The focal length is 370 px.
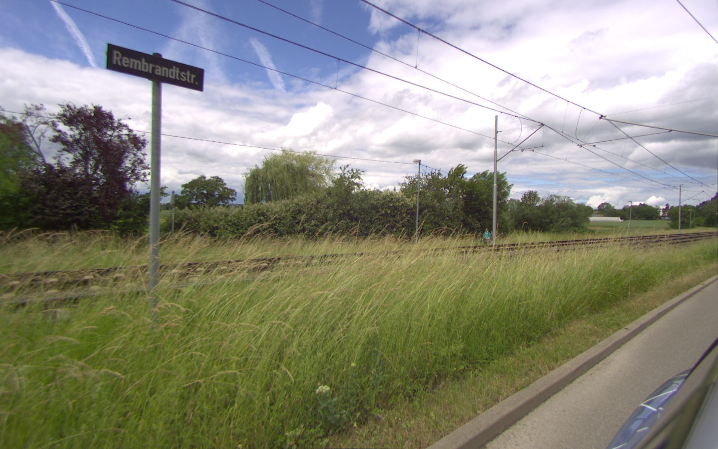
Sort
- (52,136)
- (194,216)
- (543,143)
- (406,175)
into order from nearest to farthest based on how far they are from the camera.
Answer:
(52,136) < (194,216) < (543,143) < (406,175)

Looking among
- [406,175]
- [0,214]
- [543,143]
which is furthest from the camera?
[406,175]

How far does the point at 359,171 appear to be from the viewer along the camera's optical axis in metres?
26.1

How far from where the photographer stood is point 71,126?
16.7 m

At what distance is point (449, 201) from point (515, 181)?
8.04m

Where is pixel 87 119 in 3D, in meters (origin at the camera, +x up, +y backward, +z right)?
(4.19, -16.05, -11.54)

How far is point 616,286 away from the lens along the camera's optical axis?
6.64m

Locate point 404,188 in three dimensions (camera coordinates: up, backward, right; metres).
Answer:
(2.58, -31.12, 4.18)

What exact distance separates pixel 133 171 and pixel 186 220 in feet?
11.1

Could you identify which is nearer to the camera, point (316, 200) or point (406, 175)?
point (316, 200)

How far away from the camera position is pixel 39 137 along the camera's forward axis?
16.3 m

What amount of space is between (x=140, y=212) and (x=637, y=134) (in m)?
25.5

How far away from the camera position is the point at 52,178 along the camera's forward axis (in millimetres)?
16185

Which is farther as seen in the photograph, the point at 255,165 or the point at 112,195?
the point at 255,165

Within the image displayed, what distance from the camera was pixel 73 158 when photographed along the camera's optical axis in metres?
17.1

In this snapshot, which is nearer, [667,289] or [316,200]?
[667,289]

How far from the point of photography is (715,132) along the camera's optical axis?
17218mm

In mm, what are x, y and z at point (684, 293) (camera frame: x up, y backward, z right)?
(-1431, -7511, 6692)

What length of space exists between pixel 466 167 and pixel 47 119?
31328 millimetres

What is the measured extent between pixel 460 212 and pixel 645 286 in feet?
87.2

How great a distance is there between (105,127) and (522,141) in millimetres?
23541

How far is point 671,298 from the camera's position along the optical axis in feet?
23.4

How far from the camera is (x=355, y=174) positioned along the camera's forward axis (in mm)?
25771
